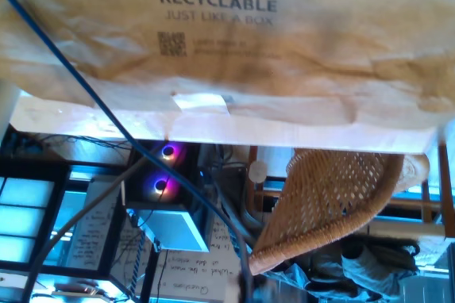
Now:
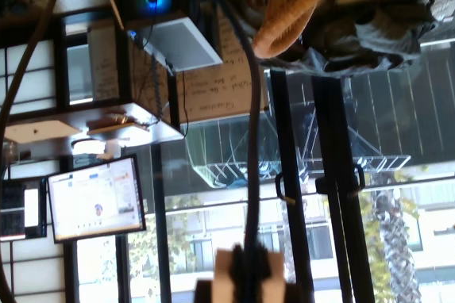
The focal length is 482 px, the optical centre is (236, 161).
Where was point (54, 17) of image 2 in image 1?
[63, 163]
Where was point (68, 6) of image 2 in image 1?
[81, 157]
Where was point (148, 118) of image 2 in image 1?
[118, 294]
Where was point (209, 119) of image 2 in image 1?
[179, 299]
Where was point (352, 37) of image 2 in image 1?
[337, 265]
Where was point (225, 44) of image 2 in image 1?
[216, 227]
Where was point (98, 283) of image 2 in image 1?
out of view
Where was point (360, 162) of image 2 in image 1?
out of view
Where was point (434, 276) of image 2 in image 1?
out of view
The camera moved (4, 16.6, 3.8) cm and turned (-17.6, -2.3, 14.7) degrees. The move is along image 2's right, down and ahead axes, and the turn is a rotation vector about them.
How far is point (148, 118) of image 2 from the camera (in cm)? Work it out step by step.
Match in image 1: (118, 294)
Lens distortion: small
Corrected for the turn = (118, 294) rotated by (17.6, 2.3, -14.7) degrees = (160, 165)
Parallax in y = 165 - 118 = 47 px
Pixels from centre = 165 - 161 = 4 px
Depth = (focal length × move down - pixels from centre × move ahead) / parallax = (482 × 16.6 - 4 × 3.8) / 47 = (8001.2 - 15.2) / 47 = 7986 / 47 = 169.9 cm
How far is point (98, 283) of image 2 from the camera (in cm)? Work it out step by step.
Match in image 1: out of view, so can't triangulate
Depth ≈ 217.9 cm
